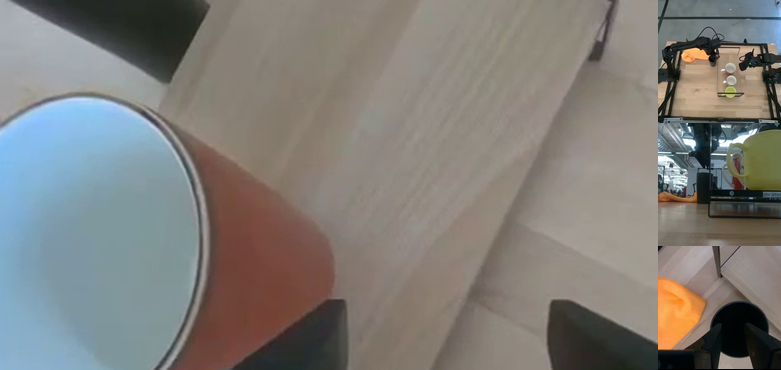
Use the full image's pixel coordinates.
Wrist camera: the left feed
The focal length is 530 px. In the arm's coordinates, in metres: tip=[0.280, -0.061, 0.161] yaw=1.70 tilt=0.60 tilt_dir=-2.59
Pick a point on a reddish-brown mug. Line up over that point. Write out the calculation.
Reddish-brown mug: at (97, 257)
Going straight down, the gripper lands at: (520, 335)
Error right in the image ≈ -0.108 m
Error up in the image ≈ 0.021 m
Image right, in the arm's axes = (cos(yaw), sin(yaw)) = (cos(1.70), sin(1.70)) = (-0.129, 0.992)
Image up, in the arm's axes = (-sin(yaw), cos(yaw)) = (-0.992, -0.129)
Move = error right × image right + error up × image up = -0.108 × (-0.129, 0.992) + 0.021 × (-0.992, -0.129) = (-0.007, -0.110) m
New position = tip + move = (0.280, -0.061) + (-0.007, -0.110) = (0.273, -0.171) m
Distance to move = √((-0.007)² + (-0.110)²) = 0.110 m
Lined up to begin with (within 0.02 m)? 0.110 ≥ 0.02, so no
